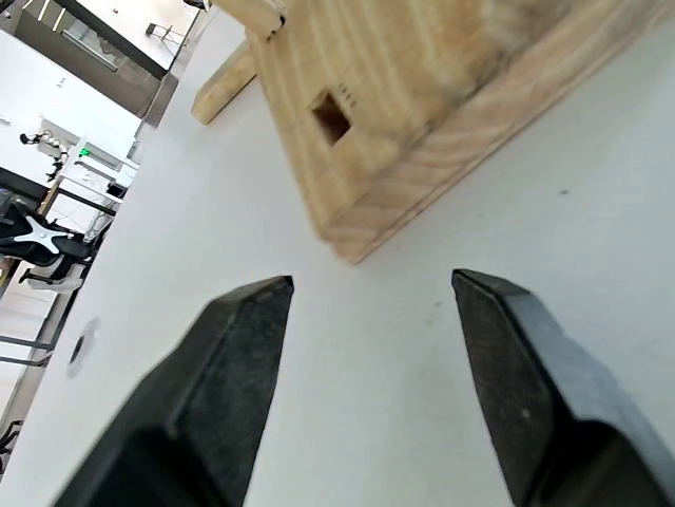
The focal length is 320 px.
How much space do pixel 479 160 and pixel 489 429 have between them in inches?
3.80

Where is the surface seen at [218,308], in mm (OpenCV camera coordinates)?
(-29, 8, 69)

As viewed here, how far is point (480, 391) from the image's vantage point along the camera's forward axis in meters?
0.079

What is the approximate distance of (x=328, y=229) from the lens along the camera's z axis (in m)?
0.133

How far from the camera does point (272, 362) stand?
83mm

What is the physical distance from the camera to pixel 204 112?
38.1 cm

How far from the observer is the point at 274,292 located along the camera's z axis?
85 millimetres

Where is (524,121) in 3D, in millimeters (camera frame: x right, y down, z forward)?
(63, -55, 119)

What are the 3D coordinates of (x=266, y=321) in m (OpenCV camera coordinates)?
(-0.022, 0.013, 0.079)

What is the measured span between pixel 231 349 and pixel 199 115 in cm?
41.2

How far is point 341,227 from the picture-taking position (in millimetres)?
134

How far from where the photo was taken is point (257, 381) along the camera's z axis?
0.074 meters

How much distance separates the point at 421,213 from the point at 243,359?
0.097 m

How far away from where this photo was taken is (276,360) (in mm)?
86

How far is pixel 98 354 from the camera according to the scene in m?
0.321

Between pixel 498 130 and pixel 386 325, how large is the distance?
0.277ft
